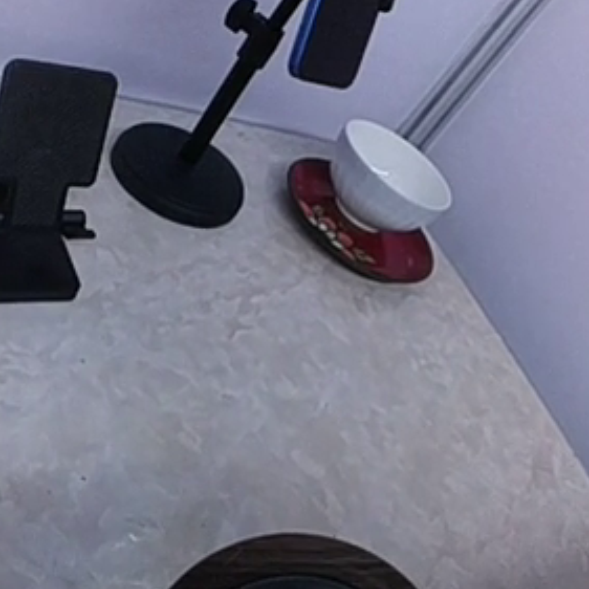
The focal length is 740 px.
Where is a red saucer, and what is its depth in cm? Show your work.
Location: (380, 256)
Edges: (288, 178), (423, 278)
Size in pixels = sqrt((423 - 288)^2 + (278 - 178)^2) = 168 px
Real size: about 14.9 cm
Depth = focal length * real size / size in pixels = 740 * 14.9 / 168 = 65.6 cm
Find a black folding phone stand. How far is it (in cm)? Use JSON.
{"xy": [11, 225], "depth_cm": 38.1}
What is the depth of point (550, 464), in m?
0.617
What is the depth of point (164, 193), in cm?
52.0
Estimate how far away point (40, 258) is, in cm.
41.9
